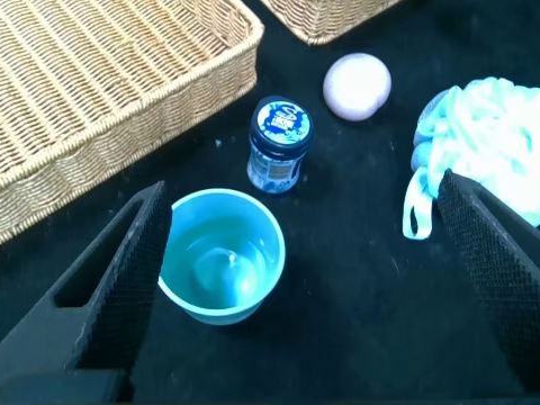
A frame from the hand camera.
- Which sits further from the lens, the black cloth or the wicker basket at (x=69, y=82)?
- The wicker basket.
- Compute the depth of the small blue-lidded jar in camera coordinates. (Unit: centimetres)
- 27.5 cm.
- Can you estimate how wide the small blue-lidded jar actually is (centimetres)?
- 4.5 cm.
- Depth estimate for the light blue mug, please. (Unit: centimetres)
- 30.1 cm.
